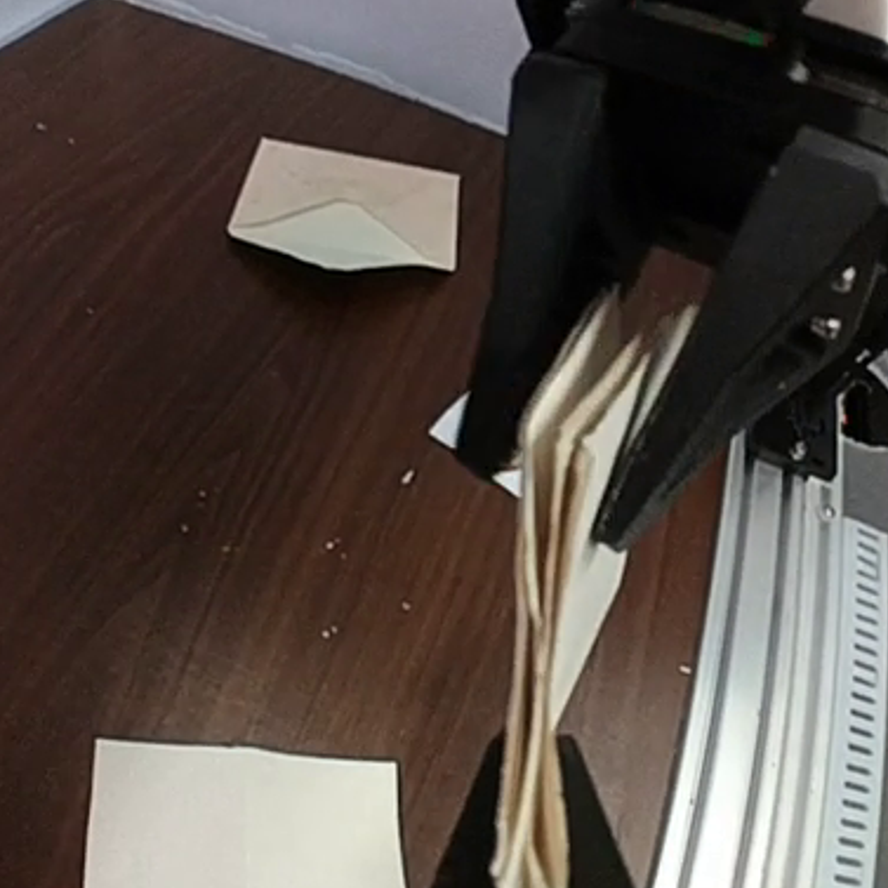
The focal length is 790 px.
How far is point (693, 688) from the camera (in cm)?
39.1
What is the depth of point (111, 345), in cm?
42.6
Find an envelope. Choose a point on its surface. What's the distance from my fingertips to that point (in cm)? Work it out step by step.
Where the fingertips would meet: at (534, 769), depth ≈ 9.3 cm
Envelope: at (333, 210), depth ≈ 55.5 cm
Ahead = object depth − fingertip depth = 55.5 − 9.3 = 46.2 cm
Right of the fingertips ≈ -14.0 cm
Down from the fingertips ≈ -16.0 cm
Total distance = √(ahead² + right² + down²) = √(46.2² + (-14.0)² + (-16.0)²) = 50.9 cm
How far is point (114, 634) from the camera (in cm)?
32.3
